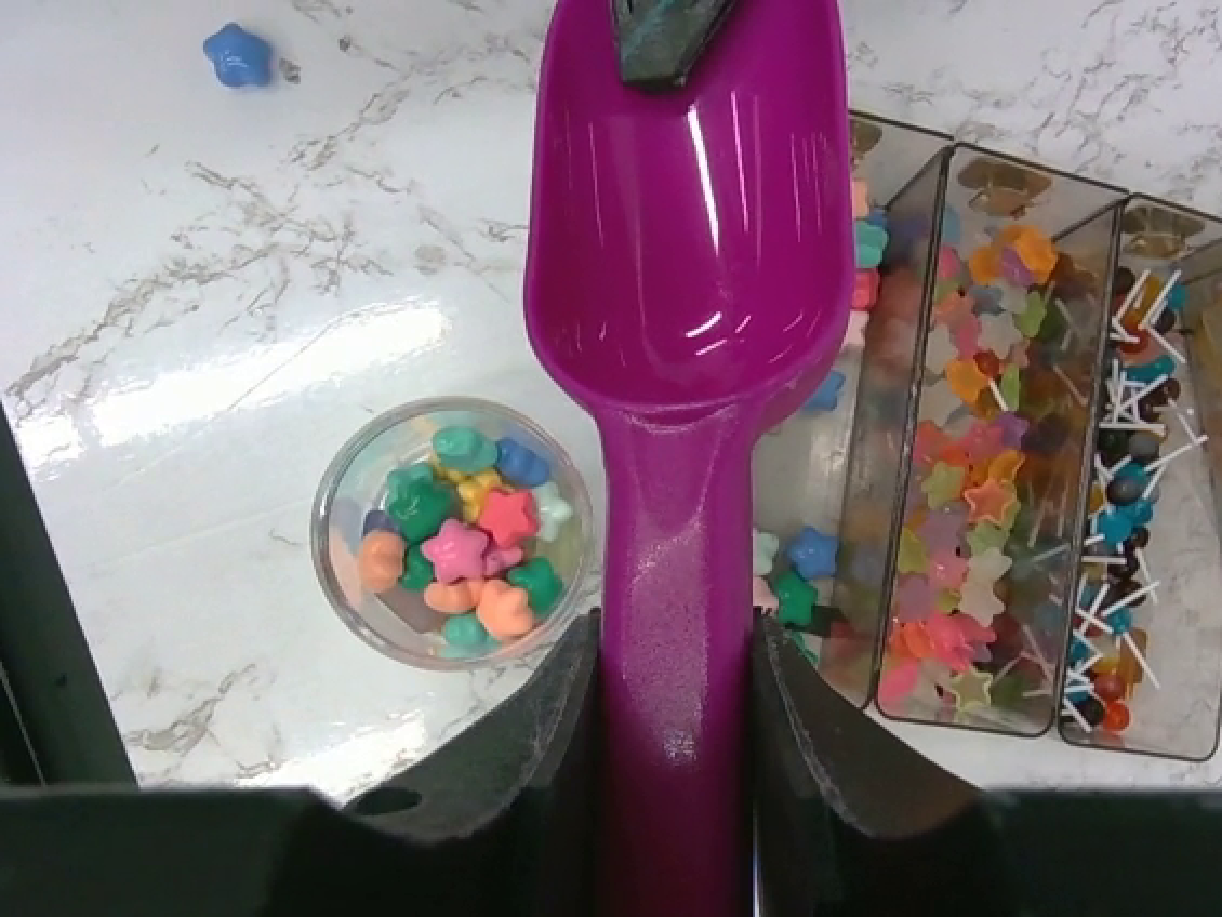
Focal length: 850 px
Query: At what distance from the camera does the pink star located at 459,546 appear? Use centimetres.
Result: ~31.1 cm.
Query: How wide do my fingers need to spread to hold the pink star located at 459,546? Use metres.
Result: ~0.022 m.
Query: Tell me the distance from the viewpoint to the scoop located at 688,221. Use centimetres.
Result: ~15.9 cm.
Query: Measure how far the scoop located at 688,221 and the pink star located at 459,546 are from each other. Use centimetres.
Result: ~18.5 cm.
